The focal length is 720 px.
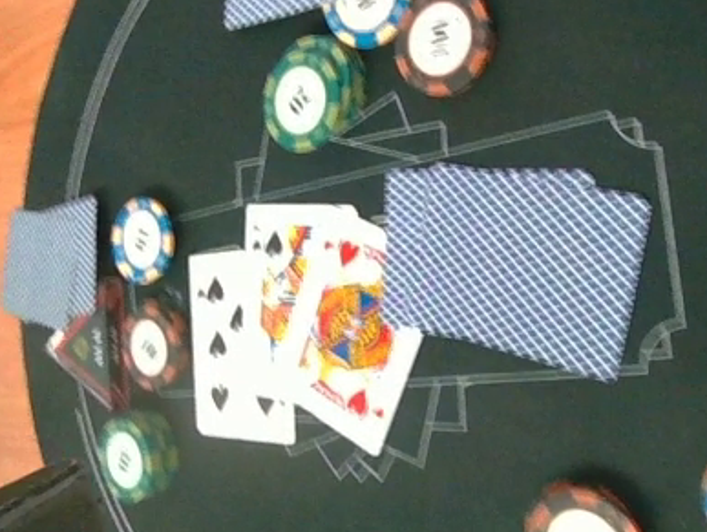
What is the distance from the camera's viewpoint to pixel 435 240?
0.895 ft

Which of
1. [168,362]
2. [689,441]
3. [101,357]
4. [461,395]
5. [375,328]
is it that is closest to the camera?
[689,441]

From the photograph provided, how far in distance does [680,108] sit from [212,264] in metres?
0.22

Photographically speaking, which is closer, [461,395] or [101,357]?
[461,395]

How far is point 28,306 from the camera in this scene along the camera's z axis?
439mm

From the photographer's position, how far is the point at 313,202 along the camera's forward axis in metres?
0.31

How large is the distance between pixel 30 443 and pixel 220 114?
0.796 ft

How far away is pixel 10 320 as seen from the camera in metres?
0.46

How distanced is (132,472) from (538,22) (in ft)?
0.91

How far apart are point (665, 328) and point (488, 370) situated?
6.7 centimetres

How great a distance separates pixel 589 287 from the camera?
0.773 feet

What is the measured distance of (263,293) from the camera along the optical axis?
0.33 m

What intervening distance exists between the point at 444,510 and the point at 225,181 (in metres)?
0.18

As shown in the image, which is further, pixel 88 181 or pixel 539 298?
pixel 88 181

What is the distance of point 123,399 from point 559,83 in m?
0.27

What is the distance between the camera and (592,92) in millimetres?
235

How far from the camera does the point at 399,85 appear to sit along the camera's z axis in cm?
28.4

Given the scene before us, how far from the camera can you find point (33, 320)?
445 mm

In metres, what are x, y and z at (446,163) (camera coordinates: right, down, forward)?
(0.036, -0.039, 0.271)

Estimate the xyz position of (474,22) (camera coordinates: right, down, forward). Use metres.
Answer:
(0.043, -0.087, 0.252)

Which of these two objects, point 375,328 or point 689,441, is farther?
point 375,328

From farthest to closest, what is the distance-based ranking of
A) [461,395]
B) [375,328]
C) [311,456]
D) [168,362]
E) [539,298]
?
[168,362] → [311,456] → [375,328] → [461,395] → [539,298]

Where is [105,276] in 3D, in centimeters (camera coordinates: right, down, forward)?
(-13.0, 0.6, 39.6)
